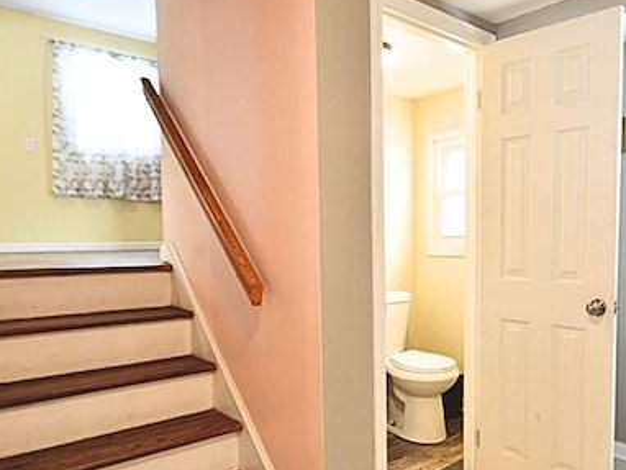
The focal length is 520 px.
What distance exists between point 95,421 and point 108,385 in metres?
0.14

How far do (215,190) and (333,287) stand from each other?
81 cm

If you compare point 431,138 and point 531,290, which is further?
point 431,138

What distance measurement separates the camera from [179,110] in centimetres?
272

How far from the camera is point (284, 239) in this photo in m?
1.95

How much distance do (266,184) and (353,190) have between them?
36 centimetres

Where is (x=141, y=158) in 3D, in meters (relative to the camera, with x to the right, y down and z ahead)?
(-1.52, -0.68, 5.04)

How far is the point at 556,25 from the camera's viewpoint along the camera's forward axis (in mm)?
2029

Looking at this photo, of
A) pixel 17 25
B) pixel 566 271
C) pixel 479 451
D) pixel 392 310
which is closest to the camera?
pixel 566 271

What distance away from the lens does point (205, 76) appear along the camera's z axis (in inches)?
96.8

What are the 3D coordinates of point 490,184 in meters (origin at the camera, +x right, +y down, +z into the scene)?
(0.80, -0.23, 2.28)

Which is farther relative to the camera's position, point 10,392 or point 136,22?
point 136,22

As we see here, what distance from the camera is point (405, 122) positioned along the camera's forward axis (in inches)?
154

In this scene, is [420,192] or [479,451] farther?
[420,192]

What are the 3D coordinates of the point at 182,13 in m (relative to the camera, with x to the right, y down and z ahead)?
(-0.60, -1.04, 2.66)

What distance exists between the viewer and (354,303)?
1.89m

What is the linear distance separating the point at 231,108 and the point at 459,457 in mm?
2090

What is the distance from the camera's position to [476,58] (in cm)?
237

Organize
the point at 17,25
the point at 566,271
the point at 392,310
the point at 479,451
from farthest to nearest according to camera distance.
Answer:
the point at 17,25 > the point at 392,310 > the point at 479,451 > the point at 566,271

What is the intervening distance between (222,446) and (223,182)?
1090 millimetres

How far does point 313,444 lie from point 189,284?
1114 millimetres

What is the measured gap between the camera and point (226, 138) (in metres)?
2.30

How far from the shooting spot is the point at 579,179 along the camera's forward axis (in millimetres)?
1944
